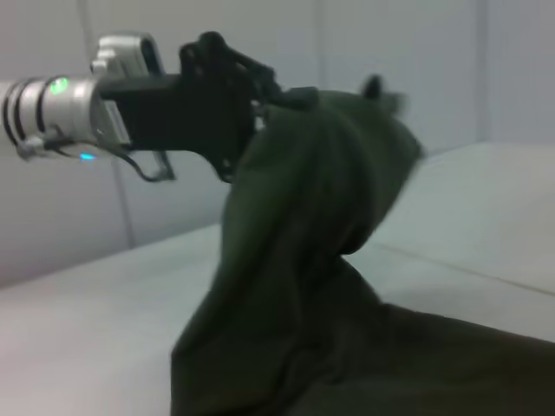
Tell me how far into the scene the spot at x=111, y=262 sits, measured from the camera. Roughly is fine. Don't use digits.

Seven hundred seventy-one millimetres.

How far is the spot at x=530, y=69 from me, looking through this camera? Roughly is fine. Don't use digits.

One thousand fifty-seven millimetres.

Depth check: is the spot at x=406, y=198 in front of the spot at x=494, y=137 from the camera's point of view? (Y/N)

Y.

